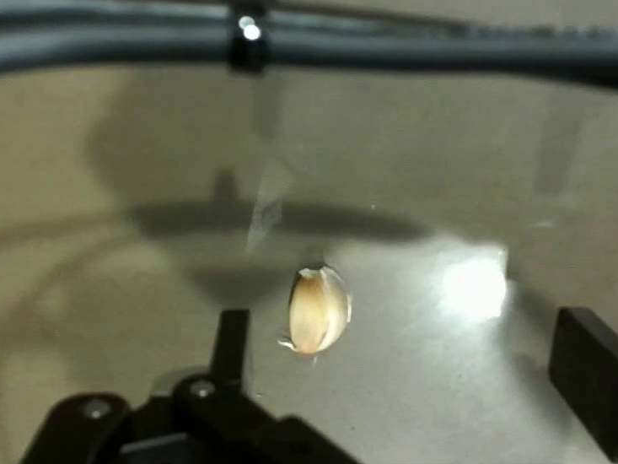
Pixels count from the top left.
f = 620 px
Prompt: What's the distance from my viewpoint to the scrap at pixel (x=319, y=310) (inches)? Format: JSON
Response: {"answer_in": 8.2}

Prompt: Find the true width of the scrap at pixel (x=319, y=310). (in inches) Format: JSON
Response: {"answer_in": 0.9}

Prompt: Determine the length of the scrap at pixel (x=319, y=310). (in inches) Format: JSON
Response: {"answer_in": 1.3}

